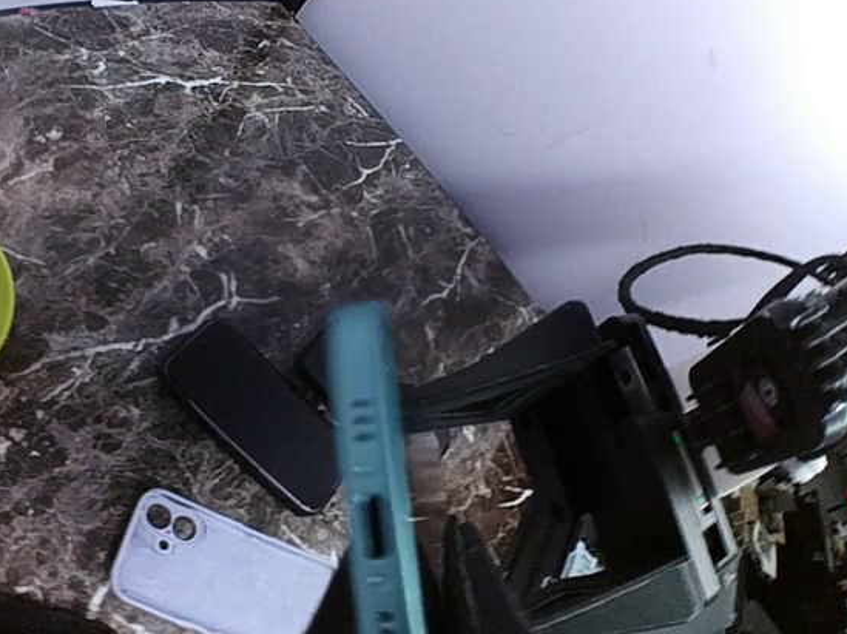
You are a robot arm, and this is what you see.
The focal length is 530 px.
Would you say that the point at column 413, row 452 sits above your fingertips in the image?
Yes.
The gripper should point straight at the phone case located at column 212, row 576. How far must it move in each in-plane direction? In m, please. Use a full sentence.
Getting the TCP in line with the phone case located at column 212, row 576 takes 0.122 m to the left and 0.200 m down.
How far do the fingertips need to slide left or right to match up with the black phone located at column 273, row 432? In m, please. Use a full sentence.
The left-right offset of the black phone located at column 273, row 432 with respect to the end effector is 0.094 m to the left.
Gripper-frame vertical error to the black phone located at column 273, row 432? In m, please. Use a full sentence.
The gripper's vertical error to the black phone located at column 273, row 432, expressed in its own frame, is 0.162 m down.
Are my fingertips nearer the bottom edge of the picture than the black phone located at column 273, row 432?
Yes.
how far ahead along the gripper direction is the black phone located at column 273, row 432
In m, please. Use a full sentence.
The approach-axis offset between the TCP and the black phone located at column 273, row 432 is 0.211 m.
